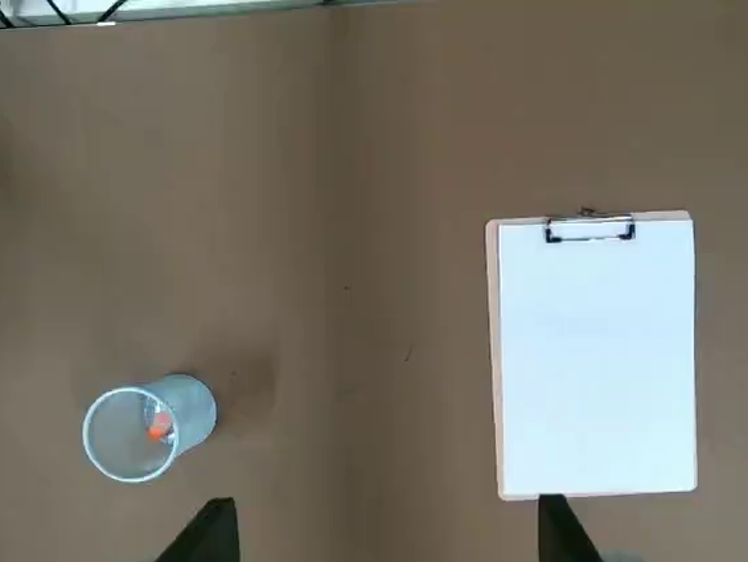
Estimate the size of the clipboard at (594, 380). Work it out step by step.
Real size ≈ 31.6 cm
Opposite edges: (588, 210), (599, 494)
Size in pixels = √((599 − 588)² + (494 − 210)²) = 284 px
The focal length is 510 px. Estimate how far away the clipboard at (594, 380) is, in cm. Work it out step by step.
Depth = focal length × real size ÷ size in pixels = 510 × 31.6 ÷ 284 = 56.7 cm
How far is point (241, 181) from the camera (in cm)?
55.8
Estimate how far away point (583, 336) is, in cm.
56.3
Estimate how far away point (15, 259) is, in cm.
56.2
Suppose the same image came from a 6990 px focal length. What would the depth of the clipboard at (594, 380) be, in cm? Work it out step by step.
Depth = focal length × real size ÷ size in pixels = 6990 × 31.6 ÷ 284 = 777.8 cm
